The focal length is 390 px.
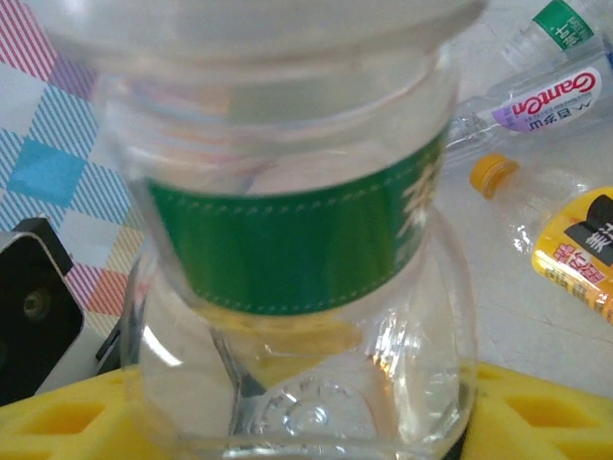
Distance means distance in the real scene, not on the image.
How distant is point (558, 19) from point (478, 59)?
0.350 ft

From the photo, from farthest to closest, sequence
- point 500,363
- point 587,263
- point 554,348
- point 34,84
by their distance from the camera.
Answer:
point 34,84
point 500,363
point 554,348
point 587,263

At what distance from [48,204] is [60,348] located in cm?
58.5

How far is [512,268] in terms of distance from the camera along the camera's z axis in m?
0.289

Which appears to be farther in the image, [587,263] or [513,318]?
[513,318]

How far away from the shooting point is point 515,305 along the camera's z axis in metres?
0.279

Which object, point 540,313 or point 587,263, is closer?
point 587,263

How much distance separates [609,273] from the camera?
0.634ft

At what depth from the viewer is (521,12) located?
0.354 meters

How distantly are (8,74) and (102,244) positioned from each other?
11.32 inches

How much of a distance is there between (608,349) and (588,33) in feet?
0.688

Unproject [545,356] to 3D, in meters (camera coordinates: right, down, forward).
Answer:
(0.155, 0.082, 0.254)

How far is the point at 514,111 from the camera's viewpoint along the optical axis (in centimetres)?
27.0

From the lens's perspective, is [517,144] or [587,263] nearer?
[587,263]

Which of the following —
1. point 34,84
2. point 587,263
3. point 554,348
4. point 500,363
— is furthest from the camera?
point 34,84

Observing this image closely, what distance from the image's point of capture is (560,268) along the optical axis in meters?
0.216

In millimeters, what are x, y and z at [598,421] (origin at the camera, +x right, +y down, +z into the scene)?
(46, 30, 62)

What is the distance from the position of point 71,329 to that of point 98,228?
0.592 m

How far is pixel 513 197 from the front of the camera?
261 mm

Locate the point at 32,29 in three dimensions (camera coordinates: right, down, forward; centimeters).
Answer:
(-38.2, -28.0, 52.9)

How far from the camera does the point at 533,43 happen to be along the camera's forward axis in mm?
282

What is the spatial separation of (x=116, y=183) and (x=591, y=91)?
2.101 feet

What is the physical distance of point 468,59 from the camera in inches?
15.18
